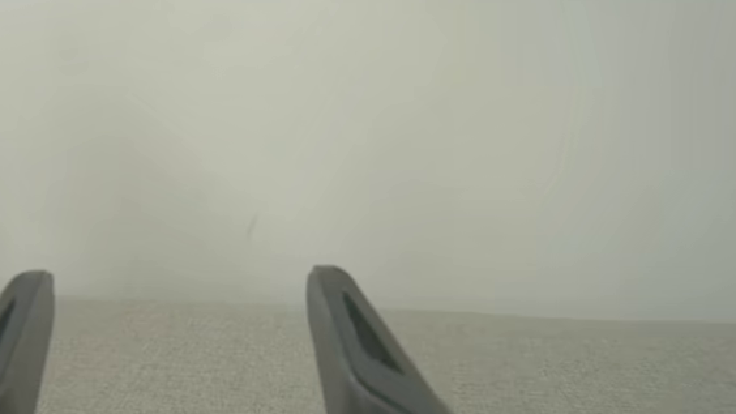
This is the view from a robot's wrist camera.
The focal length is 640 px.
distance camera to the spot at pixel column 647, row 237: 532 mm
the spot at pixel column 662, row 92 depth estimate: 500 mm
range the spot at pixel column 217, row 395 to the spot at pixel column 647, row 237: 365 mm
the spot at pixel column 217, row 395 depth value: 297 mm
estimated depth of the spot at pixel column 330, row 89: 499 mm
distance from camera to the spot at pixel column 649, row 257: 538 mm
